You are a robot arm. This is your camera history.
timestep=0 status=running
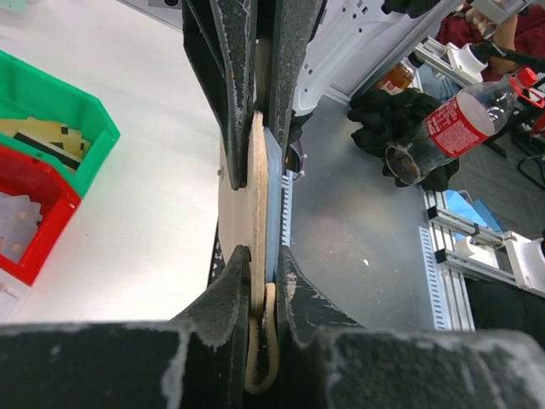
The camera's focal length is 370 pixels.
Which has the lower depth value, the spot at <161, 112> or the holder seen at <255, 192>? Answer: The holder seen at <255, 192>.
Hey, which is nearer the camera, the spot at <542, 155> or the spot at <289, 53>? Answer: The spot at <289, 53>.
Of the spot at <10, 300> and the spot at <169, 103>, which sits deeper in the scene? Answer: The spot at <169, 103>.
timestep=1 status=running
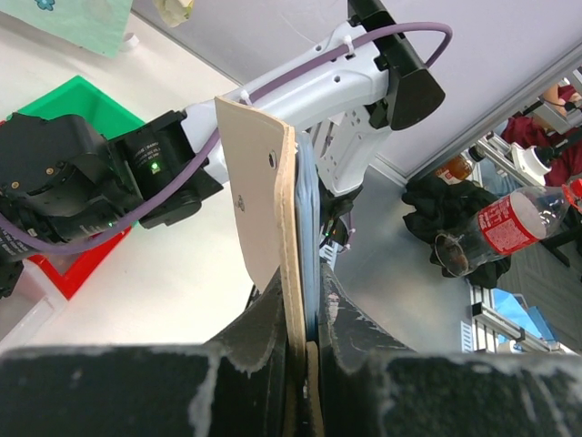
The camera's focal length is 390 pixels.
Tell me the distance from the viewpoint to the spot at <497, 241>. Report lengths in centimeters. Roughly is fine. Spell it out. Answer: Seventy-five centimetres.
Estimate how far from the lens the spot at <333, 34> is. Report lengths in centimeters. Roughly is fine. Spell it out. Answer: Thirty-four centimetres.
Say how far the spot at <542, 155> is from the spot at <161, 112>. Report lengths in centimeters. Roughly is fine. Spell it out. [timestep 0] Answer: Four hundred forty-seven centimetres.
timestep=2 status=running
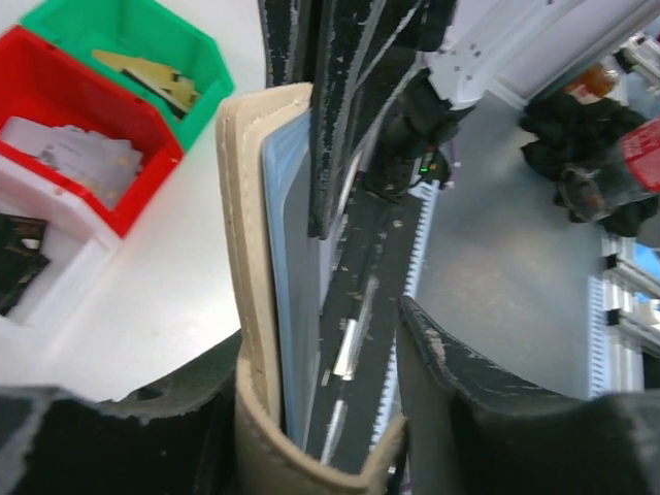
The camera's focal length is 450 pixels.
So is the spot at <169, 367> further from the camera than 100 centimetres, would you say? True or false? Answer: False.
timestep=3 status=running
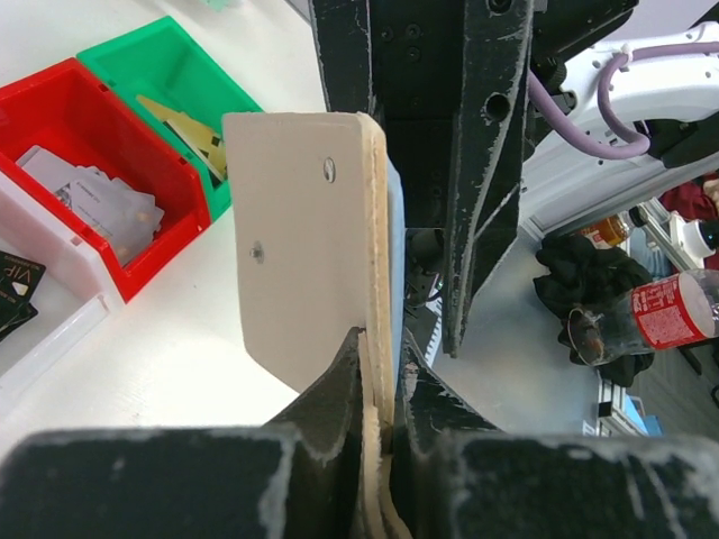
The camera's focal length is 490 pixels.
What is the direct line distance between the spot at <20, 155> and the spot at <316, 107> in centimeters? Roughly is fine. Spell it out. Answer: Thirty-eight centimetres.
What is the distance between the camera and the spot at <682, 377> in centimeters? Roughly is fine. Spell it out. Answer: Three hundred fifteen centimetres.
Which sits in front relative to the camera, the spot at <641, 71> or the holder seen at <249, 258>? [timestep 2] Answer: The holder seen at <249, 258>.
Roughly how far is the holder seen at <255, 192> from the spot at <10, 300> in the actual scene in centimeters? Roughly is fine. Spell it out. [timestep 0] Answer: Thirty-nine centimetres.
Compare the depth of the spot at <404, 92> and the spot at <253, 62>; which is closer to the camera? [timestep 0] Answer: The spot at <253, 62>.
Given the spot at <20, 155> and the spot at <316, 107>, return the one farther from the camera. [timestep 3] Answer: The spot at <316, 107>.
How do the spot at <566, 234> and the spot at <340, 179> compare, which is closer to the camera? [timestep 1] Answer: The spot at <340, 179>.
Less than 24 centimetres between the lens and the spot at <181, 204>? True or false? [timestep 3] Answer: False.
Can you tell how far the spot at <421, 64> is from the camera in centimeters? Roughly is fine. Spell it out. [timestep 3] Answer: Seventeen centimetres.
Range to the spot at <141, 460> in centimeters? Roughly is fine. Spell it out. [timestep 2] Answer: Five centimetres.
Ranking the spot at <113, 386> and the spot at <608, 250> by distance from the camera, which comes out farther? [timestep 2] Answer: The spot at <608, 250>.
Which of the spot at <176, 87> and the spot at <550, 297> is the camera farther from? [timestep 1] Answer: The spot at <550, 297>.
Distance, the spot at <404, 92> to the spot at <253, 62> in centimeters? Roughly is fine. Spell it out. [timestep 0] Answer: Ninety-one centimetres.
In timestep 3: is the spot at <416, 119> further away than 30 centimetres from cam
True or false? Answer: False.
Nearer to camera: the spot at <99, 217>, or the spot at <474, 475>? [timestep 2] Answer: The spot at <474, 475>.
